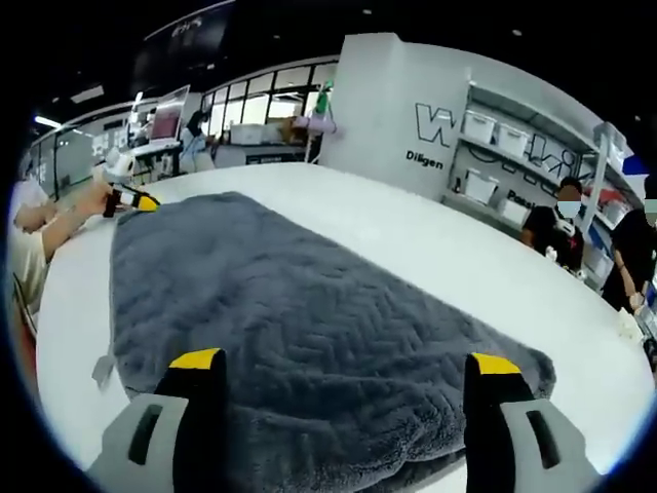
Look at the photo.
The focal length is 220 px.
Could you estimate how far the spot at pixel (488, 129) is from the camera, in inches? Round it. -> 51 in
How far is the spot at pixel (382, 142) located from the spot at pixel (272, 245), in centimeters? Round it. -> 259 cm
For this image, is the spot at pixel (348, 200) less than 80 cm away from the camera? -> Yes
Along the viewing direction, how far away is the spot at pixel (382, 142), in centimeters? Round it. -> 239 cm
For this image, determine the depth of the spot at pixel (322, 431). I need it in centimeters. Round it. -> 11 cm
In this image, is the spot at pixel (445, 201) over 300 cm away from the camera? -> No
